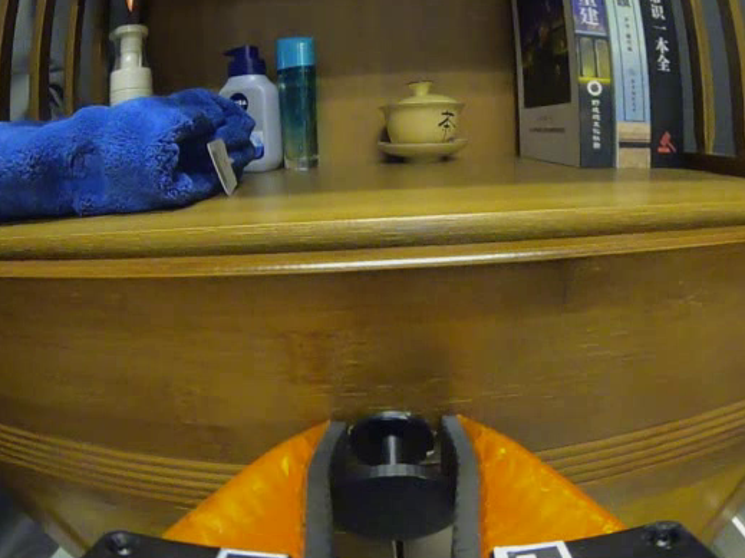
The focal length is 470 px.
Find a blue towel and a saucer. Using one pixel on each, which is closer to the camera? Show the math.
Blue towel: pixel (109, 161), depth ≈ 18.8 cm
Saucer: pixel (415, 149), depth ≈ 42.8 cm
Comparison: 18.8 < 42.8
Answer: blue towel
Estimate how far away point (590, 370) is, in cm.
15.4
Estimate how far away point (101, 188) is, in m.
0.196
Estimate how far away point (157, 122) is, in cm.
19.3
